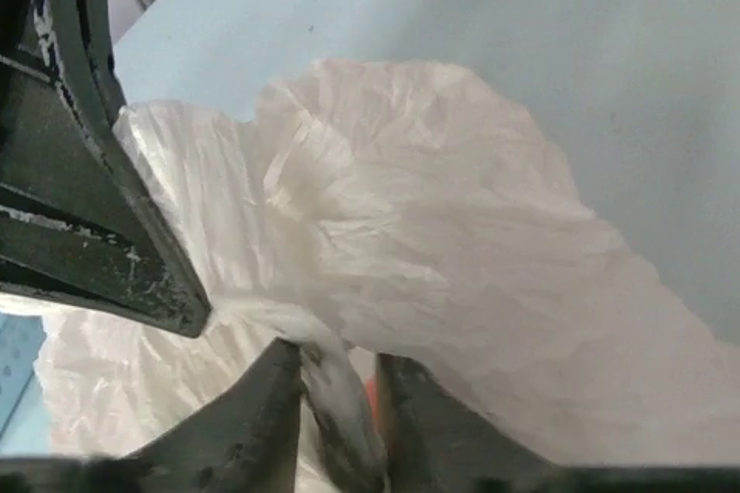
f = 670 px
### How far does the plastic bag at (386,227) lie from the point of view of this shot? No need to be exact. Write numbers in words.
One hundred seventy-one millimetres

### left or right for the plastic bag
Right

